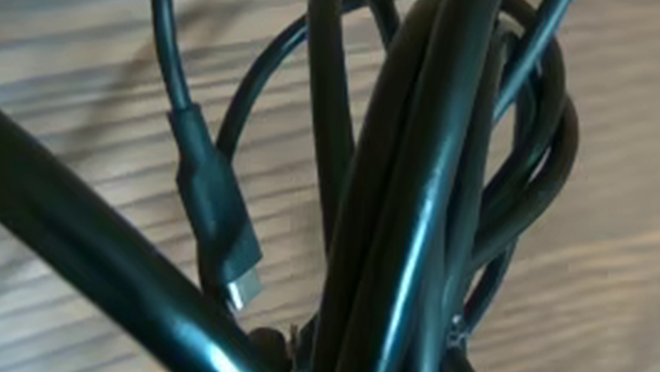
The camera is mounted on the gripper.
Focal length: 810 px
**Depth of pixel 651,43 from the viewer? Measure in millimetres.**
about 379 millimetres

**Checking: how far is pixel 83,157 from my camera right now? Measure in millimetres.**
about 219 millimetres

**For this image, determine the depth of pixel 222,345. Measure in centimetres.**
about 6.3 centimetres

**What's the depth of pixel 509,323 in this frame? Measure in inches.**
about 13.7 inches

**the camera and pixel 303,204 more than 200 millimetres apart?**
yes

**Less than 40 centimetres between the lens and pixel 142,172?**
yes

